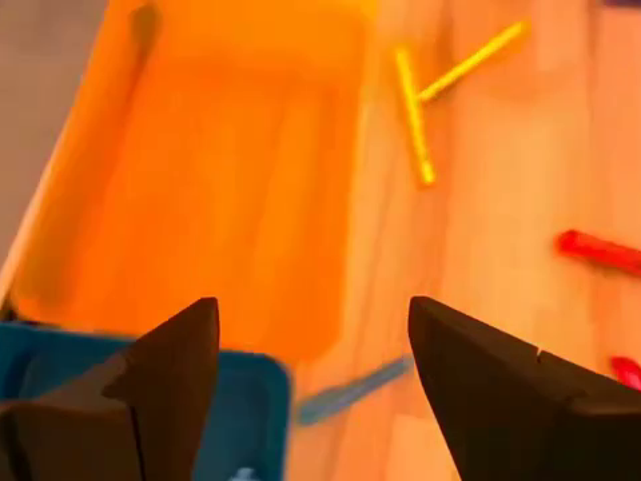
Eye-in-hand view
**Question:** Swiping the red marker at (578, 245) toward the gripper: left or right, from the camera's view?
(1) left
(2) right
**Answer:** (1)

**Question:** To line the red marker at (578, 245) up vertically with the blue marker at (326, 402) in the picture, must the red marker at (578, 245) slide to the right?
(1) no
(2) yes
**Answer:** (1)

